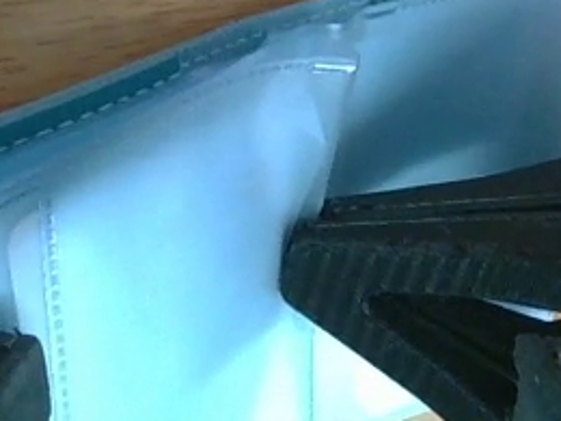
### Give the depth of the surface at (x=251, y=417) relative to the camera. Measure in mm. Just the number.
153

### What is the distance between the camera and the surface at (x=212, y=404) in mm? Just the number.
142

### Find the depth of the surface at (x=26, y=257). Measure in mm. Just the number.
99

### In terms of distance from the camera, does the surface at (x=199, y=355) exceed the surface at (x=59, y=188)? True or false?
true

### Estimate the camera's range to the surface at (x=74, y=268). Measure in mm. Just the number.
106

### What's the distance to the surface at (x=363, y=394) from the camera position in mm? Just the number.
180

